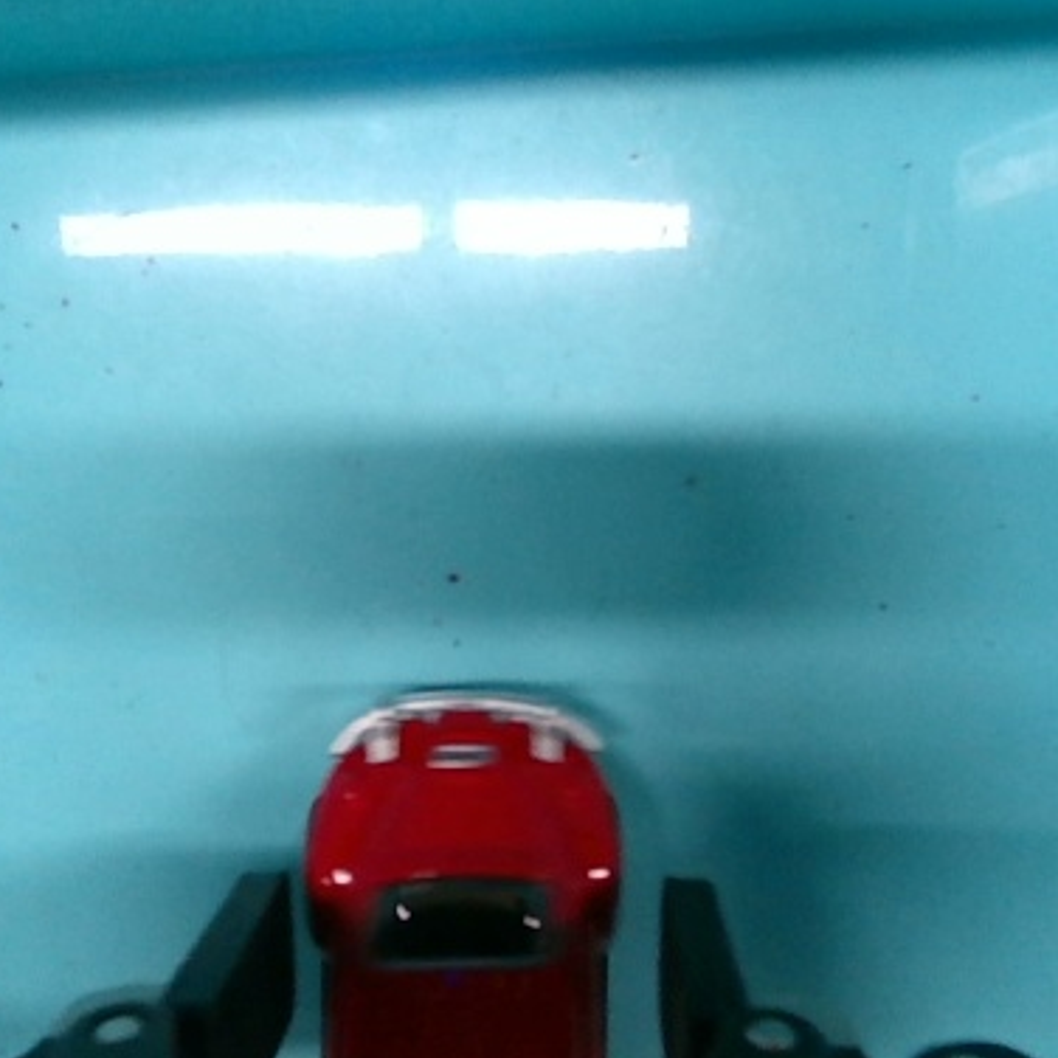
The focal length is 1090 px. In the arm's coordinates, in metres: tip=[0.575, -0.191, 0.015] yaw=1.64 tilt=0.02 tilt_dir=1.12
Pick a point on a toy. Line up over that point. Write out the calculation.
Toy: pixel (462, 825)
Where the gripper would land: (480, 938)
Gap right in the image ~ -0.001 m
Gap up in the image ~ 0.024 m
Image right, in the arm's axes = (cos(yaw), sin(yaw)) = (cos(1.64), sin(1.64)) = (-0.069, 0.998)
Image up, in the arm's axes = (-sin(yaw), cos(yaw)) = (-0.998, -0.069)
Move = gap right * image right + gap up * image up = -0.001 * (-0.069, 0.998) + 0.024 * (-0.998, -0.069) = (-0.024, -0.003) m
Target = tip + move = (0.575, -0.191) + (-0.024, -0.003) = (0.551, -0.194) m
Distance to move = sqrt((-0.024)**2 + (-0.003)**2) = 0.024 m
Lined up before moving (within 0.02 m)? 0.024 >= 0.02, so no
